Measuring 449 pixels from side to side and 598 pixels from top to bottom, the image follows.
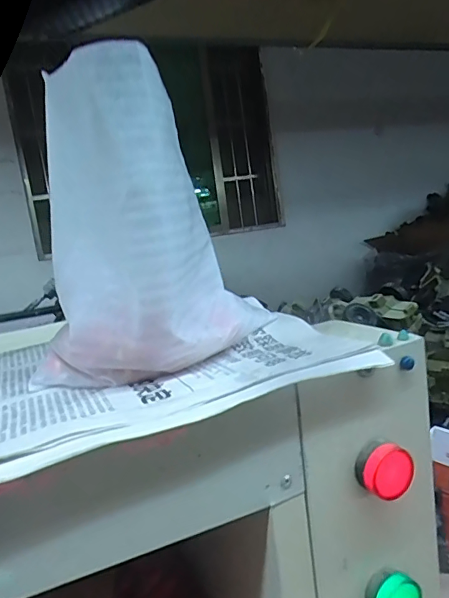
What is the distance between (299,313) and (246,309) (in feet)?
2.103

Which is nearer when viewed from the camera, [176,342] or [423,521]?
[176,342]

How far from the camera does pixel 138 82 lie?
0.207 meters

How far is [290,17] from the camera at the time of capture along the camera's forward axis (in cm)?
76.4

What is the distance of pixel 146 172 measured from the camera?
0.213 m

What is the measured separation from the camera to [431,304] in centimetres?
90.5

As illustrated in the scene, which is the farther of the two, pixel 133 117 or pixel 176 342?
pixel 176 342

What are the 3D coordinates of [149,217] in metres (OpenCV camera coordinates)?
(-0.035, -0.038, 0.217)

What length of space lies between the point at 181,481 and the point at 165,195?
0.134 m

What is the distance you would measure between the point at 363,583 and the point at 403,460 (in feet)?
0.252

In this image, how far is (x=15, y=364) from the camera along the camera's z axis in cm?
30.2

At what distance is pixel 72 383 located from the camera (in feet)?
0.822

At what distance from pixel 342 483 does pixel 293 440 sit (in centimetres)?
4.5

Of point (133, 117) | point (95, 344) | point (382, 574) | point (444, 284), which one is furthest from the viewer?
point (444, 284)

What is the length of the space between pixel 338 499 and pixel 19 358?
0.218 meters

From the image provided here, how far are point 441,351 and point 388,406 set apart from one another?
45.1cm

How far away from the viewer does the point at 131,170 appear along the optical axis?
0.209m

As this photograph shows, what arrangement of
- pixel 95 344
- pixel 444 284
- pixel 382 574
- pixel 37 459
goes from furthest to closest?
pixel 444 284 > pixel 382 574 > pixel 95 344 > pixel 37 459

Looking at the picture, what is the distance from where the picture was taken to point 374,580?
0.852ft

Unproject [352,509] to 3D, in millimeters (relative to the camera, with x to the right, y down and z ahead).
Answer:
(70, 115, 255)

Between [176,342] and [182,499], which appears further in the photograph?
[176,342]

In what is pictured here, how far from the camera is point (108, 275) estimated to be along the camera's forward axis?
0.772ft

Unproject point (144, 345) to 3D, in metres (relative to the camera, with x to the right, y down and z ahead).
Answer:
(-0.040, 0.023, 0.236)
